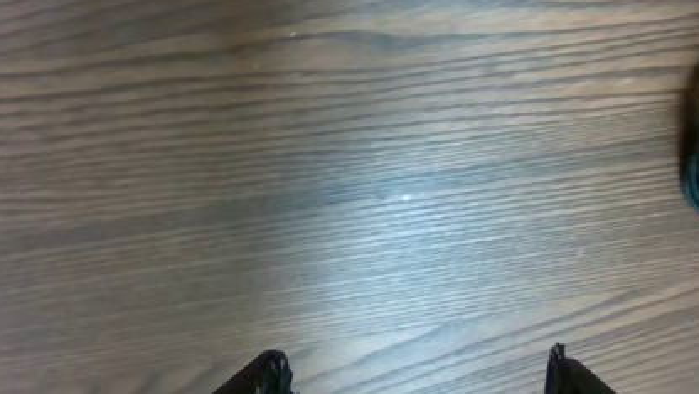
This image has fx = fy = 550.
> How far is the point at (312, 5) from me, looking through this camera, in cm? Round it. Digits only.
21
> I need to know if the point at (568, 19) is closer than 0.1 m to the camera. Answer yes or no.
No
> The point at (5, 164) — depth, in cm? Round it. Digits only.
25
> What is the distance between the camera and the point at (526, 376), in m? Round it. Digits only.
0.31
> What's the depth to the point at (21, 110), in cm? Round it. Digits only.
23
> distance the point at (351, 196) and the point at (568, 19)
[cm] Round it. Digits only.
12
